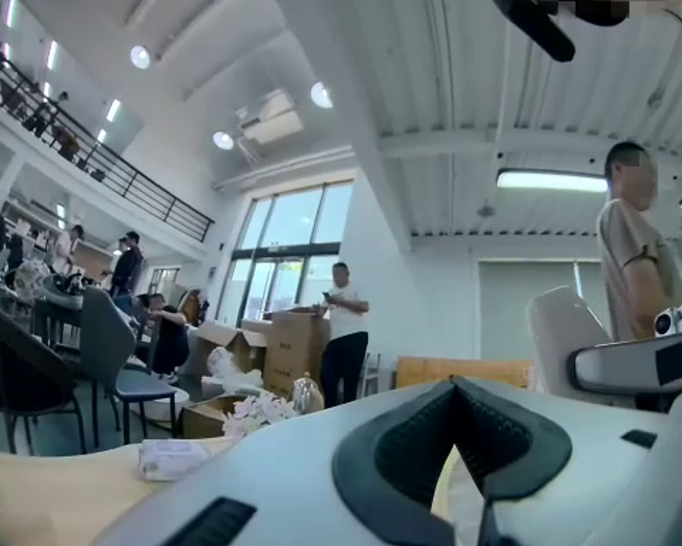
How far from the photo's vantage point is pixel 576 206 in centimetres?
169.7

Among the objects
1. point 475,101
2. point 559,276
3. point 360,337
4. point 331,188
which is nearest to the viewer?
point 475,101

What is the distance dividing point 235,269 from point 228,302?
0.854m

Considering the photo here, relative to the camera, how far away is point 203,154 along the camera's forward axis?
18.538 ft

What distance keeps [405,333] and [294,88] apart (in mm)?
5358

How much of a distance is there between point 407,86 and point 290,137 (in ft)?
14.800

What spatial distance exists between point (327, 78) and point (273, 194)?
17.086 feet

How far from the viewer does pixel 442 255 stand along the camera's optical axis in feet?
10.481

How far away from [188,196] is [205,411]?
6387mm

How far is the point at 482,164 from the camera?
173.0 centimetres

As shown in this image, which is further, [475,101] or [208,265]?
[208,265]

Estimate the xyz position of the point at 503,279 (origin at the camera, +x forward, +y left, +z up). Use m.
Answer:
(2.753, -2.512, -0.105)

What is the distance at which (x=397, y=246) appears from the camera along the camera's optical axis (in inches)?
140.06

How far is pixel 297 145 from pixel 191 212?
3.577 meters

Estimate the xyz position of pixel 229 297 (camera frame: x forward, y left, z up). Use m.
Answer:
(5.198, 2.784, -0.609)

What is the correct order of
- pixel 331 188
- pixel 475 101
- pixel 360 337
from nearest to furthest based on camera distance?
pixel 475 101
pixel 360 337
pixel 331 188

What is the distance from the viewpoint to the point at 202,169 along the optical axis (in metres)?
5.769

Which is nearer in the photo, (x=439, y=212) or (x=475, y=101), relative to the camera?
(x=475, y=101)

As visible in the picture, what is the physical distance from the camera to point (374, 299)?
3427mm

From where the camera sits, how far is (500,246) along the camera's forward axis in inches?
109.64

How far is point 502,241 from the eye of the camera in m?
2.780

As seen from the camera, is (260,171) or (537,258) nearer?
(537,258)

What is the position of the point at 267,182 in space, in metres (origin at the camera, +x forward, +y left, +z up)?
(5.674, 2.065, 2.458)
